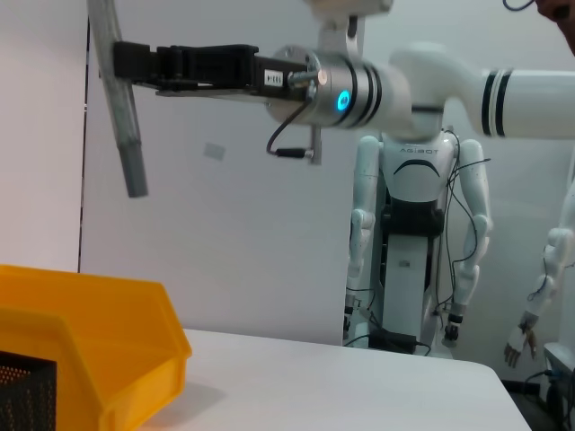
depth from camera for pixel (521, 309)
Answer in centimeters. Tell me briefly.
From the viewpoint of this photo, pixel (521, 309) is 256.6 centimeters away.
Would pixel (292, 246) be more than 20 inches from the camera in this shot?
Yes.
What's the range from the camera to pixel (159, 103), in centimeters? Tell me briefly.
Looking through the camera, pixel (159, 103) is about 79.7 centimeters away.
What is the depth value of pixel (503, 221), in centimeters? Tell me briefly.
The z-distance from the camera to pixel (503, 221) is 254.7 centimeters.
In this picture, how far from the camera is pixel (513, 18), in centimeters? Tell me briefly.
From the lens, pixel (513, 18) is about 241.4 centimeters away.
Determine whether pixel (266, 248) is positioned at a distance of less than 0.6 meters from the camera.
No.
